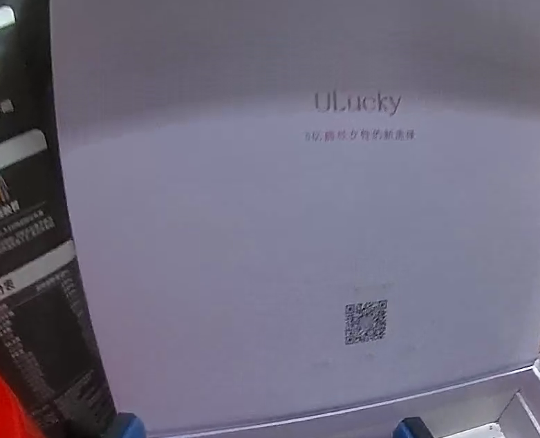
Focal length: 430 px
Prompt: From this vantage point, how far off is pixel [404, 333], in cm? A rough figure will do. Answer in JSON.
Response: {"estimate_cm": 18}

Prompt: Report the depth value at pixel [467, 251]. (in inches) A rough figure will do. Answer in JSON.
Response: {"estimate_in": 7}

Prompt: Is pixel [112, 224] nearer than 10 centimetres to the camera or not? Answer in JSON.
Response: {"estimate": false}

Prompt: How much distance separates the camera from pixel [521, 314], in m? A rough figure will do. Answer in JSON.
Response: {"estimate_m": 0.19}

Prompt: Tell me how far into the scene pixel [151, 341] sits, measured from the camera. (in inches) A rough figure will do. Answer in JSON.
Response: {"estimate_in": 6}

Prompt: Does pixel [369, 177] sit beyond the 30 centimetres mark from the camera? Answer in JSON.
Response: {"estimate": false}

